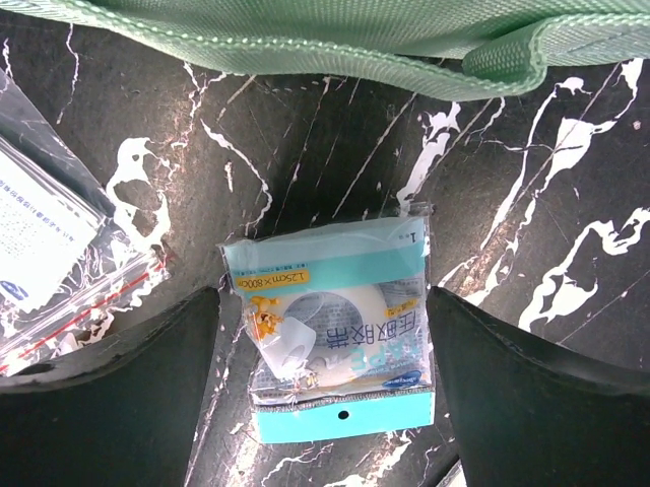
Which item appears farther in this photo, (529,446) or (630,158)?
(630,158)

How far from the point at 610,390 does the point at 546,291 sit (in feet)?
0.378

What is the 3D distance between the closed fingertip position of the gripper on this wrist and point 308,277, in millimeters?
12

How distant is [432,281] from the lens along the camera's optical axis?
15.8 cm

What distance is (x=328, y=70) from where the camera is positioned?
0.096 metres

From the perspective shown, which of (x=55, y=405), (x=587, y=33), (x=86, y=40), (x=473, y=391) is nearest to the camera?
(x=55, y=405)

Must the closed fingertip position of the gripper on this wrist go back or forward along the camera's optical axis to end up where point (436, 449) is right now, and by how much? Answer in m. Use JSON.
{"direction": "forward", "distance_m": 0.035}

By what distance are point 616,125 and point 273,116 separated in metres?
0.121

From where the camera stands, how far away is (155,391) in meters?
0.094

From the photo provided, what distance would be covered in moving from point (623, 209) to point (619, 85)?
4.5 centimetres

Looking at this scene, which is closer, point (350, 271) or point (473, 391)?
point (473, 391)

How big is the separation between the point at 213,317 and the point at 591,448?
0.114 meters

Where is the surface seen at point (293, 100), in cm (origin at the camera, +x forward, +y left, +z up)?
(13.8, 1.3, 5.1)

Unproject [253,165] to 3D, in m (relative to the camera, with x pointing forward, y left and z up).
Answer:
(0.144, 0.027, 0.030)

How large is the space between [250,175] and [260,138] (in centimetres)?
1.4

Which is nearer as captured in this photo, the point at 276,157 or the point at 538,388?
the point at 538,388

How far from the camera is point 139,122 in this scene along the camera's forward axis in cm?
14.0

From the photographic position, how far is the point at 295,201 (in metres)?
0.148

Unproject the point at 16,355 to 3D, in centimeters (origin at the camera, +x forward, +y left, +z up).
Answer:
(16.9, 13.4, -4.6)

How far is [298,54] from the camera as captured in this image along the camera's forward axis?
3.13 inches

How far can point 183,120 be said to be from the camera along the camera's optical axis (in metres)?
0.140

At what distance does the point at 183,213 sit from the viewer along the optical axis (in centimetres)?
15.0

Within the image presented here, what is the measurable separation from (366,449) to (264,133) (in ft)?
0.483

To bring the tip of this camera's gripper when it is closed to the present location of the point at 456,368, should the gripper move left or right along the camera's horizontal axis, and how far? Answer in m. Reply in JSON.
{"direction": "right", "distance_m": 0.040}

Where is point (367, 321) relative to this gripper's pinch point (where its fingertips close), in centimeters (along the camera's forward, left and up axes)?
(0.0, -1.6, -0.8)

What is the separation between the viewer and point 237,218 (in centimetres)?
15.1

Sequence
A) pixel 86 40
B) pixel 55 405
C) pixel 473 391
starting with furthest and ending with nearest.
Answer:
1. pixel 86 40
2. pixel 473 391
3. pixel 55 405
